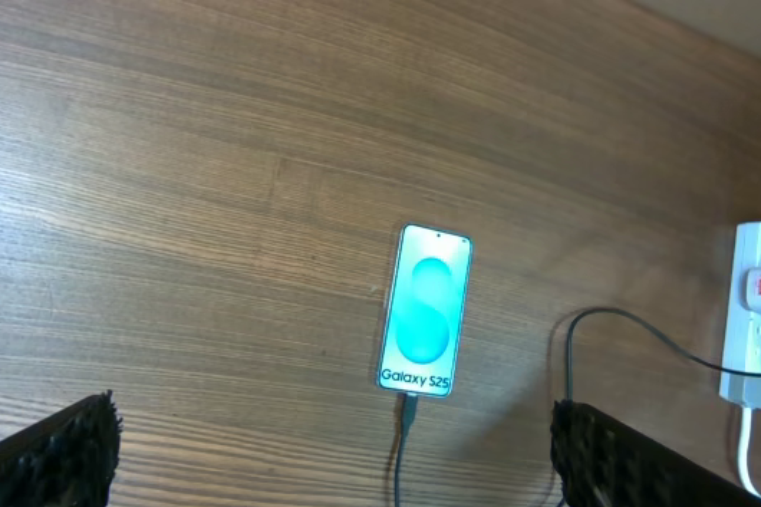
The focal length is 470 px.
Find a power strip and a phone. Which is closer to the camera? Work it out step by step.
Power strip: pixel (753, 346), depth ≈ 50.5 cm
Phone: pixel (421, 338), depth ≈ 41.2 cm
Comparison: 41.2 < 50.5
Answer: phone
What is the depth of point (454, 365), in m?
0.421
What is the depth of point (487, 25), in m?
0.464
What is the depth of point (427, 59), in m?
0.443
